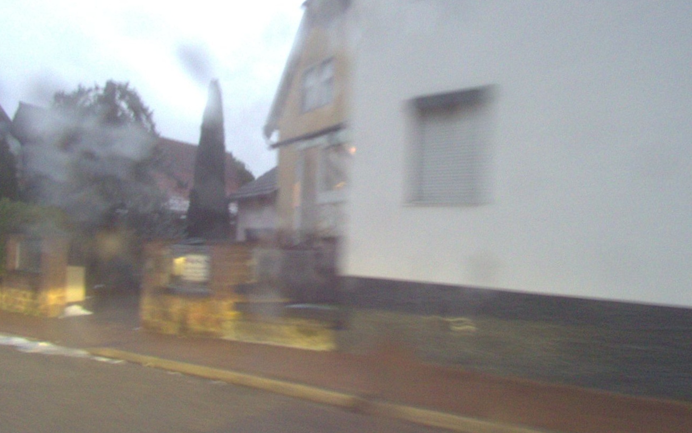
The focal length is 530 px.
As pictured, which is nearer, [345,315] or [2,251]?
[345,315]

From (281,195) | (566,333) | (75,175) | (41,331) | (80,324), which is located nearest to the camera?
(566,333)

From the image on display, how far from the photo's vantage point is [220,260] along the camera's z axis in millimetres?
8731

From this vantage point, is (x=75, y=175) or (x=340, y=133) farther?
(x=75, y=175)

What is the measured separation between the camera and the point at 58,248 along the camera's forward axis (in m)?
11.2

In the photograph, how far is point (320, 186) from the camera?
13.4 metres

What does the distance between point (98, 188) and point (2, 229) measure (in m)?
5.80

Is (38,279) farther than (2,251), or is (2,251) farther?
(2,251)

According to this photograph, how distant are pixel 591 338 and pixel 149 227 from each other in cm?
1607

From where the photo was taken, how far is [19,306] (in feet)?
38.2

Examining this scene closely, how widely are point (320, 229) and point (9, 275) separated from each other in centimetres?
745

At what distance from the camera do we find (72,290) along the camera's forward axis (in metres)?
12.0

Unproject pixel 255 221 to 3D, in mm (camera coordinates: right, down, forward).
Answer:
(-3247, 184, 18802)

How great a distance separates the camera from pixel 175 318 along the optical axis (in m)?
8.79

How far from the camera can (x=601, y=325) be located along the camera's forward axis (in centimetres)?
541

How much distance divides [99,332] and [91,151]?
10515mm

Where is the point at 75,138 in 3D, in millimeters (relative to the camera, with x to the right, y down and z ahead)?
(-9011, -2544, 17146)

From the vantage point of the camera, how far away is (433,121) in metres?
6.61

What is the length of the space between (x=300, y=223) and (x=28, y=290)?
7.14 metres

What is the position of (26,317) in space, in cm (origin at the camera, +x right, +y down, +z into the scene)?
(-725, 223, 1143)

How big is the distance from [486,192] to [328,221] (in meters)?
5.87

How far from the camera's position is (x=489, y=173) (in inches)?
241

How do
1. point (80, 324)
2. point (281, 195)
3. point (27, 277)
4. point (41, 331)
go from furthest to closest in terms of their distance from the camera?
1. point (281, 195)
2. point (27, 277)
3. point (80, 324)
4. point (41, 331)
